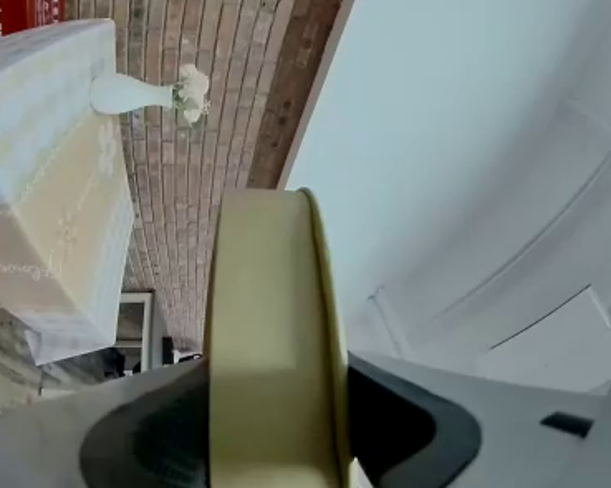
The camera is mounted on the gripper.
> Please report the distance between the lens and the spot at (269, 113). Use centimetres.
It's 96.6 cm away.
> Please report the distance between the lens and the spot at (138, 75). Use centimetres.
It's 66.4 cm away.
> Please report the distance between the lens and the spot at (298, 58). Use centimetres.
It's 82.1 cm away.
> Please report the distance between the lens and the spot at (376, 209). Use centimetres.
It's 147.1 cm away.
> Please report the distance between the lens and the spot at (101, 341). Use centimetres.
It's 60.5 cm away.
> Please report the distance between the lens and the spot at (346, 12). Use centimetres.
It's 63.7 cm away.
